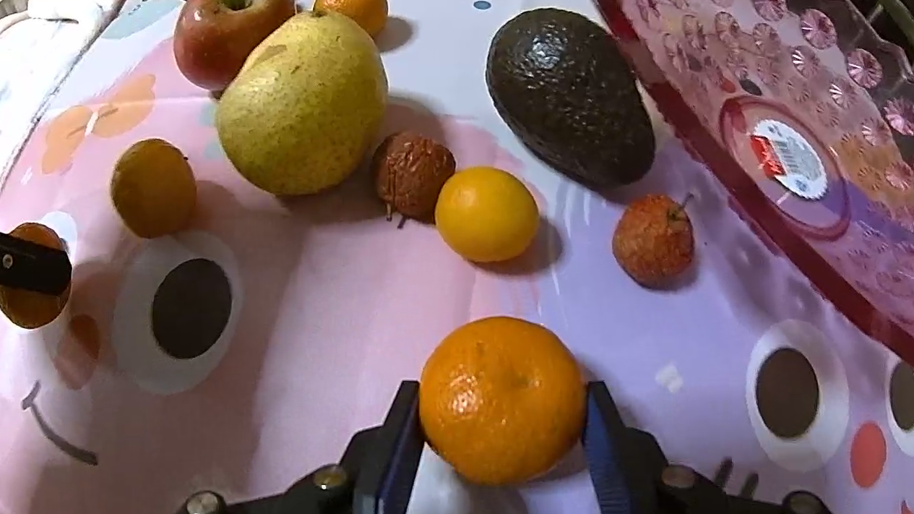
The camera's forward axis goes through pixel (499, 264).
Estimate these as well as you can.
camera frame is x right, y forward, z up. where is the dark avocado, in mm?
(21, 154, 75)
